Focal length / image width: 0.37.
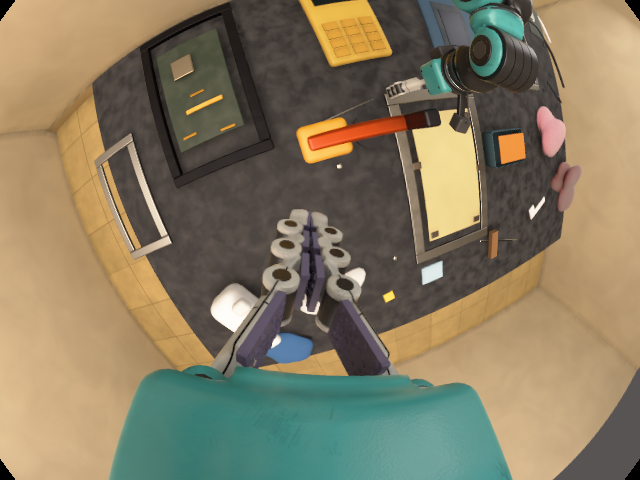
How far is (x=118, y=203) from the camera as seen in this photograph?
117.3cm

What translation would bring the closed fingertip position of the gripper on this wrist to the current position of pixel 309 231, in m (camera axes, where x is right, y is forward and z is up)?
(0.002, -0.007, 0.003)

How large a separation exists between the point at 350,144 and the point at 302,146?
0.244 ft

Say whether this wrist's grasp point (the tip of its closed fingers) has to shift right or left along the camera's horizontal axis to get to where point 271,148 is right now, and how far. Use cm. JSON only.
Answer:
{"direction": "left", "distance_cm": 10.7}

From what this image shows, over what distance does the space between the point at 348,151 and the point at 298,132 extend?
3.26 inches

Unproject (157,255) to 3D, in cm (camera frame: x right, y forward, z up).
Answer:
(-49.8, 59.5, -4.7)

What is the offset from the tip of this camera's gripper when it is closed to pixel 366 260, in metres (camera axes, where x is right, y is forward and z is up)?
(0.147, 0.535, -0.063)

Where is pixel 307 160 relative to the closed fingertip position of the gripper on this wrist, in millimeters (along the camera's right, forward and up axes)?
(-11, 193, 119)

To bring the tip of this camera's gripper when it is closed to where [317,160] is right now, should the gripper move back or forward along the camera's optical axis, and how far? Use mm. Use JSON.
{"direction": "forward", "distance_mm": 195}

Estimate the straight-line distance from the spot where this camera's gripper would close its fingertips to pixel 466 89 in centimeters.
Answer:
29.3

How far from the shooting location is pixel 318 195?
597 millimetres

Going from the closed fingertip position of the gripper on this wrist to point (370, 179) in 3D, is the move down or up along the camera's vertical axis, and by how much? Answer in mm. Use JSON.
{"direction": "up", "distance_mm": 159}

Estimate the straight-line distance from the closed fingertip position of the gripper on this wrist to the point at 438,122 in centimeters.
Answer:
27.1

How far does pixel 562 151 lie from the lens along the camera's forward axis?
0.630m

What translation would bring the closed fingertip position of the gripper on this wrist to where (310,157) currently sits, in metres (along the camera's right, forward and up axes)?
(-0.006, 0.189, 0.123)

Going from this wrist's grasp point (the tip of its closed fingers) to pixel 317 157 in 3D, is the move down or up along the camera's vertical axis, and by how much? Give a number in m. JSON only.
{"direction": "up", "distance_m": 0.123}

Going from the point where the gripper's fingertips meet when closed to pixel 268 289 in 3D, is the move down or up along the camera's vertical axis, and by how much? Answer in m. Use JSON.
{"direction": "down", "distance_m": 0.021}

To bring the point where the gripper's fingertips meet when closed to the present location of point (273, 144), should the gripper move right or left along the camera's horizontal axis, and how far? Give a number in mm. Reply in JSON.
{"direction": "left", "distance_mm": 103}

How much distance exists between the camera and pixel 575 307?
4.578 feet

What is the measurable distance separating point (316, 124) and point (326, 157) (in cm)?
5.4
